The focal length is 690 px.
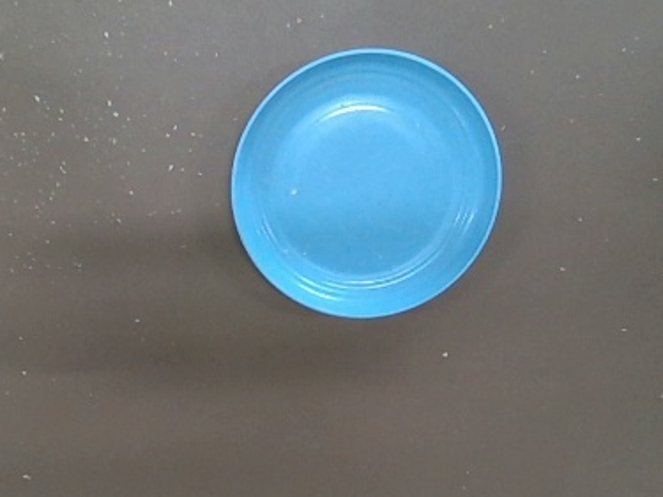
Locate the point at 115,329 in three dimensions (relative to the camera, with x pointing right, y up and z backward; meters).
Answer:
(-0.177, -0.067, -0.545)

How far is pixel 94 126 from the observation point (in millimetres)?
507

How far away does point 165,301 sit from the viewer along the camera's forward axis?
1.786ft

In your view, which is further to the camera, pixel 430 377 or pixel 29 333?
pixel 430 377

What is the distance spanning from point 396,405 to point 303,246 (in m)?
0.164

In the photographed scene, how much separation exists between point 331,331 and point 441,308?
0.091 meters

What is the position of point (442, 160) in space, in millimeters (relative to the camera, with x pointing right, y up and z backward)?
(81, 65, -529)

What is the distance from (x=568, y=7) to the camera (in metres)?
0.526

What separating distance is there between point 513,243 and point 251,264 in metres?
0.207

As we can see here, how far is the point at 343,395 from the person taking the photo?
22.77 inches

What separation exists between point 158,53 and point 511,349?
1.200ft

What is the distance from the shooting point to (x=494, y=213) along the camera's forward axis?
526mm

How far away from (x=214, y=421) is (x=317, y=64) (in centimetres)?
30.2

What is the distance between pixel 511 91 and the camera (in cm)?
53.5

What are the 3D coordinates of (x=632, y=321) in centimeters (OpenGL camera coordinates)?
(24.3, -6.1, -58.8)

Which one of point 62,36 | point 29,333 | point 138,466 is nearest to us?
point 62,36

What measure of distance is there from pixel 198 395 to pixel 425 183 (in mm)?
252

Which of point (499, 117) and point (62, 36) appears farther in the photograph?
point (499, 117)

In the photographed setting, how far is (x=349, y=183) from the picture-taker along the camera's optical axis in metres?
0.529

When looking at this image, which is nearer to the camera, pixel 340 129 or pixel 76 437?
pixel 340 129

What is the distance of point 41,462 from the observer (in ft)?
1.854

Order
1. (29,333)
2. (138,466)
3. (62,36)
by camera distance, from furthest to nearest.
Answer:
1. (138,466)
2. (29,333)
3. (62,36)

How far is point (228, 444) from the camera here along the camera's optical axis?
57.9 cm
